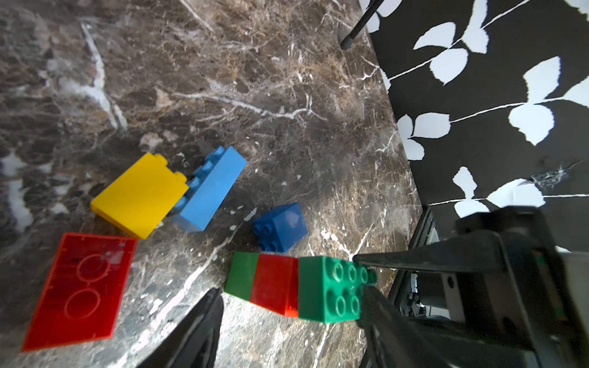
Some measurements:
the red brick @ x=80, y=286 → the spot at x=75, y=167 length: 67 millimeters
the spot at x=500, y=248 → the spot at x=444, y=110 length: 603 millimeters
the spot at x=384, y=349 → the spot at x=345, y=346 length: 244 millimeters
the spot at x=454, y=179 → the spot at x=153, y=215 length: 751 millimeters
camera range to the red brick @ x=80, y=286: 107 millimeters
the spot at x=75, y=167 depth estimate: 127 millimeters
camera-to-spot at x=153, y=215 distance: 124 millimeters
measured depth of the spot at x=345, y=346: 270 millimeters
